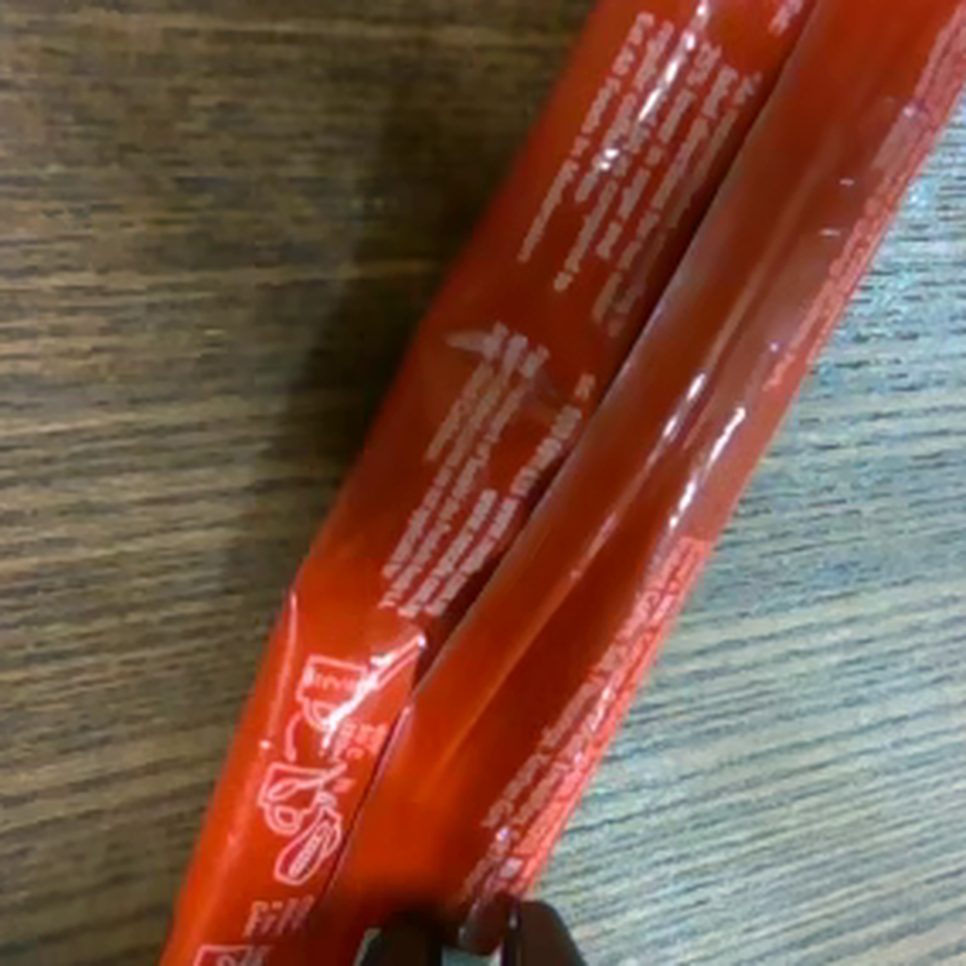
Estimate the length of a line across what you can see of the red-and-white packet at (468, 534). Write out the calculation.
Actual size: about 2.6 cm
Edges: (356, 473), (658, 638)
Size in the image = sqrt((658 - 356)^2 + (638 - 473)^2) = 344 px
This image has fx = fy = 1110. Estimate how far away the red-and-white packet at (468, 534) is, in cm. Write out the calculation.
Distance from the camera = focal length * actual size / size in the image = 1110 * 2.6 / 344 = 8.4 cm
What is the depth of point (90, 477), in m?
0.073
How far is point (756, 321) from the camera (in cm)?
7.8
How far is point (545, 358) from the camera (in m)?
0.077
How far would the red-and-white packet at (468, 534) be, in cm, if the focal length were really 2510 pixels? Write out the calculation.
Distance from the camera = focal length * actual size / size in the image = 2510 * 2.6 / 344 = 19.0 cm
